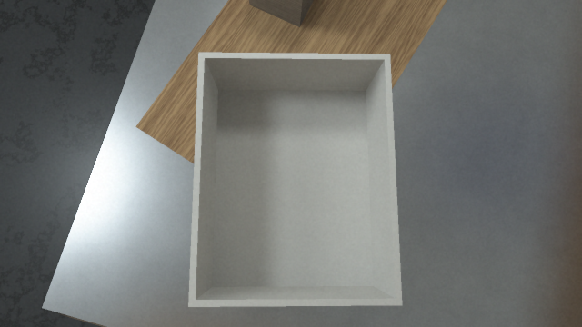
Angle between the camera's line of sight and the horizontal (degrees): 80
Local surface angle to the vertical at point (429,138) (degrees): 90
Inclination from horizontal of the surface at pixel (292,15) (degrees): 90
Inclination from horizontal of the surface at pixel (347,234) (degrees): 0
